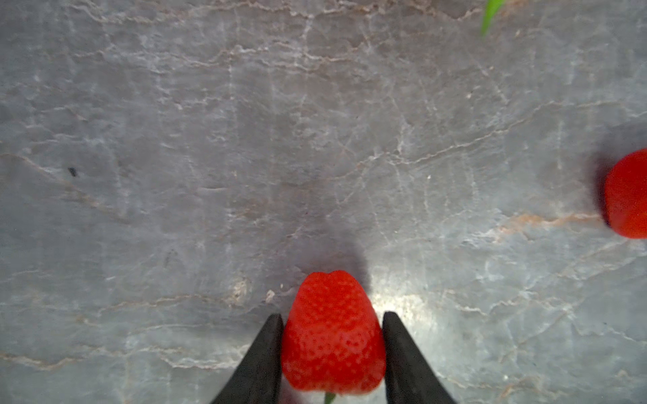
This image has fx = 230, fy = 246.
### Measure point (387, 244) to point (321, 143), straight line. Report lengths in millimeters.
55 mm

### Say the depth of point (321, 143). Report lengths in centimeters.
10.4 cm

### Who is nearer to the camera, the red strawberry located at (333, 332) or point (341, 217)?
the red strawberry located at (333, 332)

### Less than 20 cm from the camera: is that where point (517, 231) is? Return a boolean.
true

